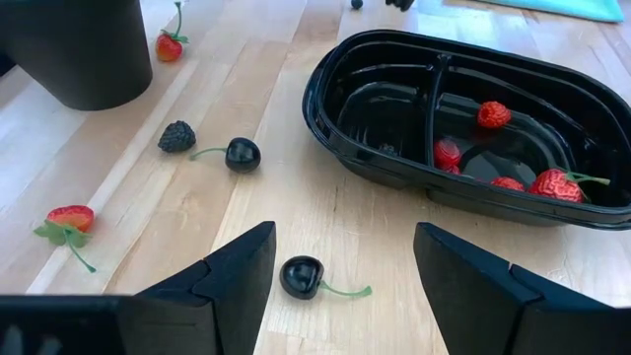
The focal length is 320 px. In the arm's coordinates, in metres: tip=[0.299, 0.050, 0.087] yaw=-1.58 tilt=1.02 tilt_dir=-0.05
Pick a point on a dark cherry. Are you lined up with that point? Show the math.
Dark cherry: pixel (301, 276)
Going straight down, the gripper lands at: (326, 316)
Gap right in the image ≈ -0.015 m
Gap up in the image ≈ 0.016 m
Image right, in the arm's axes = (cos(yaw), sin(yaw)) = (cos(-1.58), sin(-1.58)) = (-0.009, -1.000)
Image up, in the arm's axes = (-sin(yaw), cos(yaw)) = (1.000, -0.009)
Move = gap right * image right + gap up * image up = -0.015 * (-0.009, -1.000) + 0.016 * (1.000, -0.009) = (0.016, 0.015) m
Goal = tip + move = (0.299, 0.050) + (0.016, 0.015) = (0.315, 0.065) m
Length of the move = sqrt(0.016^2 + 0.015^2) = 0.022 m
Lined up (within 0.02 m)? 0.022 >= 0.02, so no
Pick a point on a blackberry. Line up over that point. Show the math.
Blackberry: pixel (178, 136)
Going straight down, the gripper lands at: (326, 316)
Gap right in the image ≈ -0.109 m
Gap up in the image ≈ 0.121 m
Image right, in the arm's axes = (cos(yaw), sin(yaw)) = (cos(-1.58), sin(-1.58)) = (-0.009, -1.000)
Image up, in the arm's axes = (-sin(yaw), cos(yaw)) = (1.000, -0.009)
Move = gap right * image right + gap up * image up = -0.109 * (-0.009, -1.000) + 0.121 * (1.000, -0.009) = (0.122, 0.108) m
Goal = tip + move = (0.299, 0.050) + (0.122, 0.108) = (0.421, 0.158) m
Length of the move = sqrt(0.122^2 + 0.108^2) = 0.163 m
Lined up before moving (within 0.02 m)? 0.163 >= 0.02, so no
